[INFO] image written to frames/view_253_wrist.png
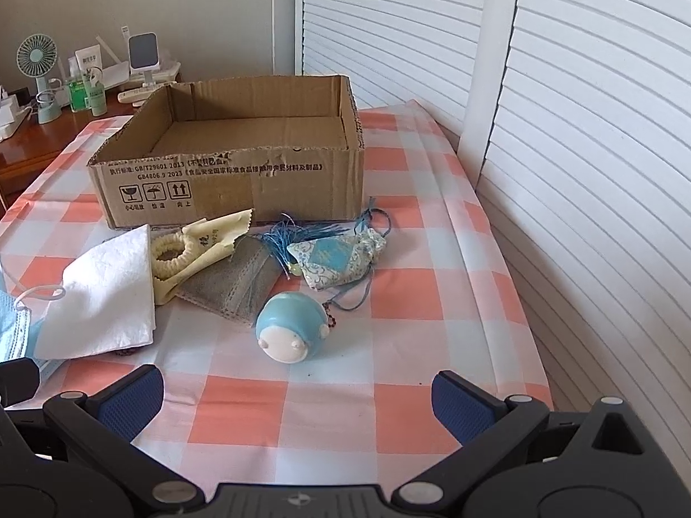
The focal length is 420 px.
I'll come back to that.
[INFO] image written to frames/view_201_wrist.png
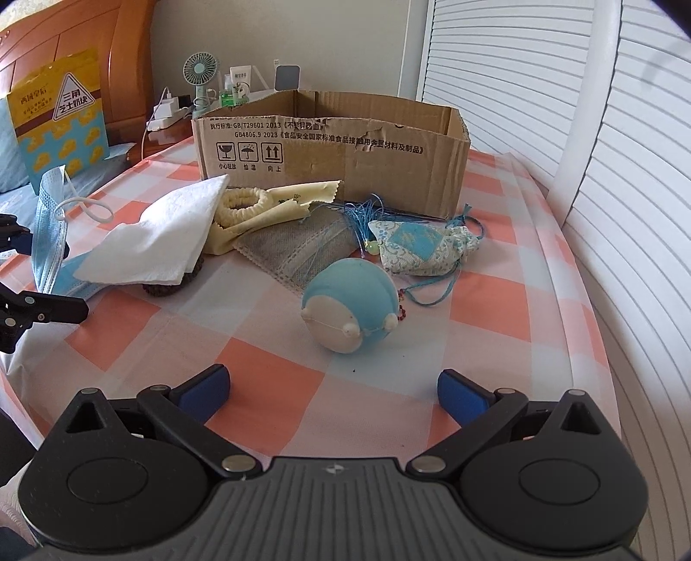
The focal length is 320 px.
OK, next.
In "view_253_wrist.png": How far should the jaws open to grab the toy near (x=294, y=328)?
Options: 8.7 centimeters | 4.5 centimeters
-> 4.5 centimeters
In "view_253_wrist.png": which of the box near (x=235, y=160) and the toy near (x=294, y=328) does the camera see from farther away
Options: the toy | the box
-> the box
